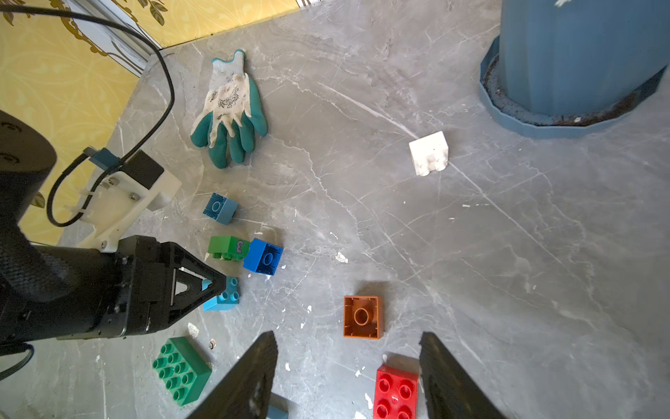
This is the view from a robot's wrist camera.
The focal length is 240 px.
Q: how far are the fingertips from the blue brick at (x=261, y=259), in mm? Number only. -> 189
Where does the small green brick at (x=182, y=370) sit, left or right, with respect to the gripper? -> left
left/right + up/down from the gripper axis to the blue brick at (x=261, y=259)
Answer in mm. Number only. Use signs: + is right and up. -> -91, -74
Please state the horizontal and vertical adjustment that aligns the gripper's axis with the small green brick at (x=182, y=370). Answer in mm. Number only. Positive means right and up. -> -174, -169
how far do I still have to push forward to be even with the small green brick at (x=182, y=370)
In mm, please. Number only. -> 92
